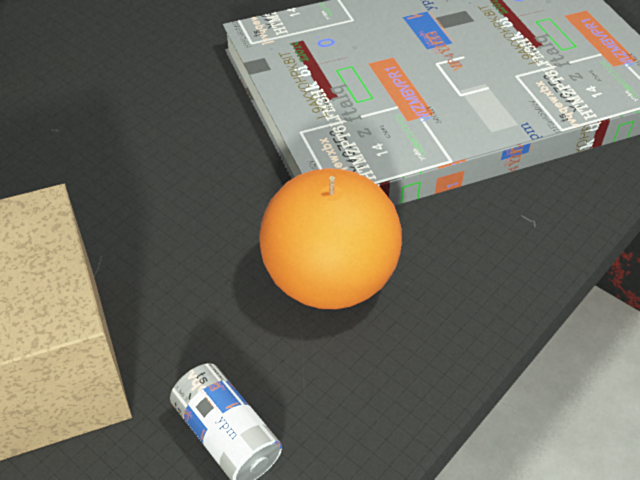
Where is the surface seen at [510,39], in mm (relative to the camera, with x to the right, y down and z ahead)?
(122, -129, 548)

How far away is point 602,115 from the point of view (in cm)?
50.1

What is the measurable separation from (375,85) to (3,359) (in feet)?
0.918

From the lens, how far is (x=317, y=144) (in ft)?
1.587

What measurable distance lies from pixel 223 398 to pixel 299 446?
43 millimetres

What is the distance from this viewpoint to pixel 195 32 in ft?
1.922

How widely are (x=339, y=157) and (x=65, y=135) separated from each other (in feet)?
0.561

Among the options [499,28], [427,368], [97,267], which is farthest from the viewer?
[499,28]

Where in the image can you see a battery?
(225, 423)

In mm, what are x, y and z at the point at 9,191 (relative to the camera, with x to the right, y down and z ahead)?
(-177, -28, 487)

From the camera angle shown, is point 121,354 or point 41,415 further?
point 121,354

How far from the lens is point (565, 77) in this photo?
20.62 inches

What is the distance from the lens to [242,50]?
53.9 cm

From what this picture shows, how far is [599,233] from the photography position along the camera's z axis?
1.541 ft

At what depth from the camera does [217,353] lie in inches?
16.45

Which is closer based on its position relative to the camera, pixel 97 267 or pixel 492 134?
pixel 97 267

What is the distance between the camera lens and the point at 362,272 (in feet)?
1.300

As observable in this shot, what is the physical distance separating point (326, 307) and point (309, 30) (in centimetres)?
21.8
